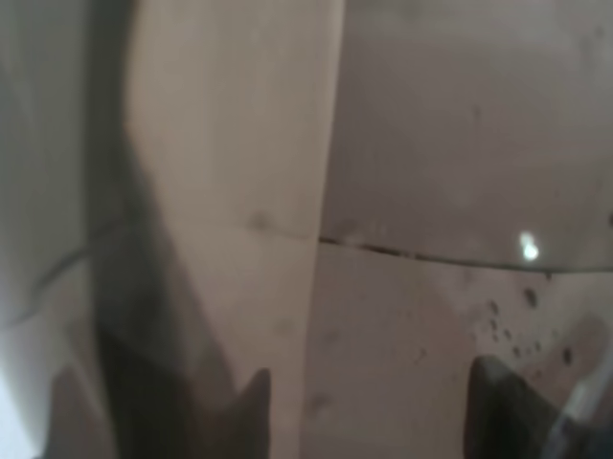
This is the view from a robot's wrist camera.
> Camera distance of the surface at 493,385?
a. 4 inches b. 6 inches
a
